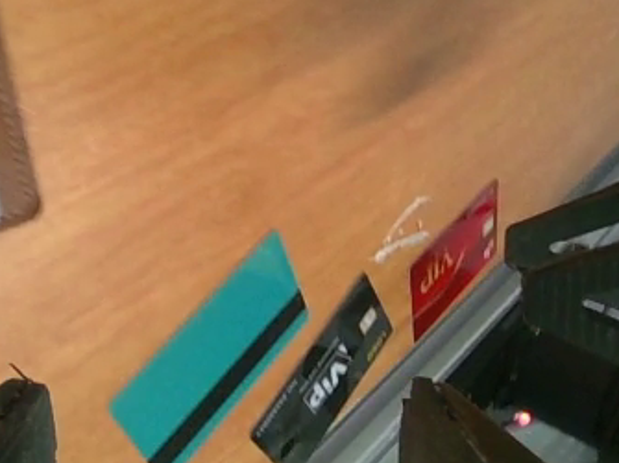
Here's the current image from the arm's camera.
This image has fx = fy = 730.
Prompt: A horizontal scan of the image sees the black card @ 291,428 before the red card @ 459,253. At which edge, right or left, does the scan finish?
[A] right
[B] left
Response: [A]

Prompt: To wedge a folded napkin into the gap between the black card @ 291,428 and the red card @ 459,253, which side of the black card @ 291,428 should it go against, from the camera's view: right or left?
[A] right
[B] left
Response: [A]

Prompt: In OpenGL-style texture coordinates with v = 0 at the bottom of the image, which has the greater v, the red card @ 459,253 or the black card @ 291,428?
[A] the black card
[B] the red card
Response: [B]

